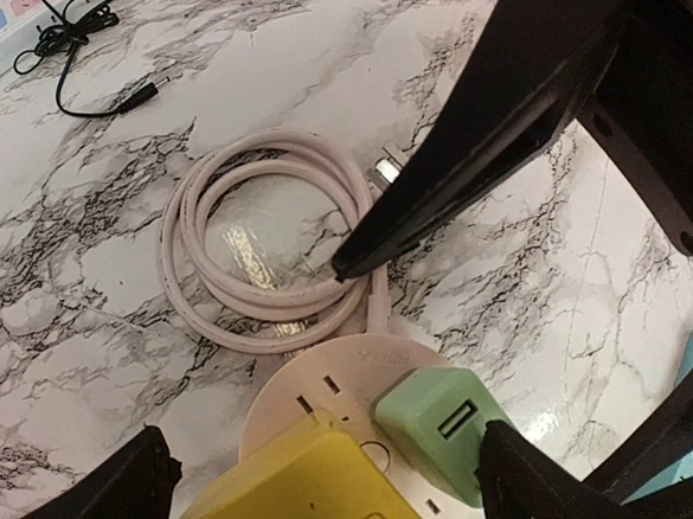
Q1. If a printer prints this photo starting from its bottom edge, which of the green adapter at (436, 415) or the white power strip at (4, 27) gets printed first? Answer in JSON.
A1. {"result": "the green adapter"}

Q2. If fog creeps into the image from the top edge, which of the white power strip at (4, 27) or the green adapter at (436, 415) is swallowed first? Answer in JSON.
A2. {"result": "the white power strip"}

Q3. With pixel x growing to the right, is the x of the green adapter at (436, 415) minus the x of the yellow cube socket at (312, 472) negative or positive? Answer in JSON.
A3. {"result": "positive"}

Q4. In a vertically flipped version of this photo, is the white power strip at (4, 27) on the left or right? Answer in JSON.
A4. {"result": "left"}

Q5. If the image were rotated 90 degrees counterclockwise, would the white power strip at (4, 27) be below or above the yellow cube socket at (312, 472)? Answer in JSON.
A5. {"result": "below"}

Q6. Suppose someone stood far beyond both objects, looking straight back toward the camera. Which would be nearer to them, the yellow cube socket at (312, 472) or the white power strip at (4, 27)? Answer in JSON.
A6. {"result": "the white power strip"}

